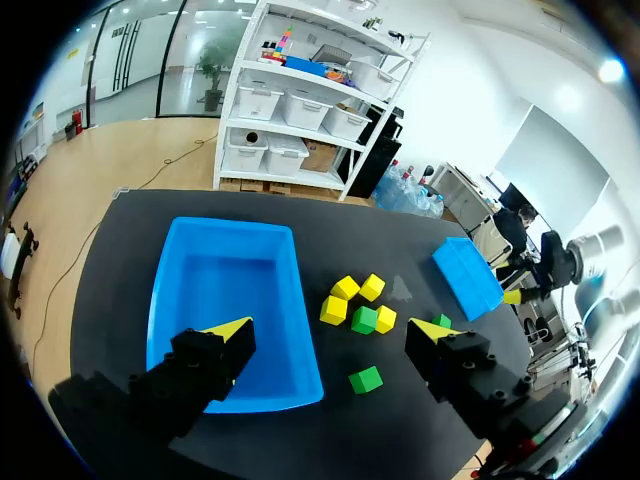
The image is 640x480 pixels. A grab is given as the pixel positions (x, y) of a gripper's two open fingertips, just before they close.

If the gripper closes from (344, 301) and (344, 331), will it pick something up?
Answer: No

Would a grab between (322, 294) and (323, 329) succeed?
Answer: Yes

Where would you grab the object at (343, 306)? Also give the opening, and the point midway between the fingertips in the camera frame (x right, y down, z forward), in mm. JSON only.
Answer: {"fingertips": [[314, 308], [346, 317]], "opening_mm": 53, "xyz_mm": [2, 103, 305]}

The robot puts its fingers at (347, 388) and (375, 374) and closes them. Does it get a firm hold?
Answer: Yes

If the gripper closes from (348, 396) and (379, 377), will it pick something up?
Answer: Yes

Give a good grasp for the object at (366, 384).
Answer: [[356, 366], [366, 396]]

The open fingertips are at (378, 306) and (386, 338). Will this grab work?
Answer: Yes

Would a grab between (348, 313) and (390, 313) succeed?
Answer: Yes

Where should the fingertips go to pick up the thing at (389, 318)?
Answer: [[368, 305], [374, 339]]

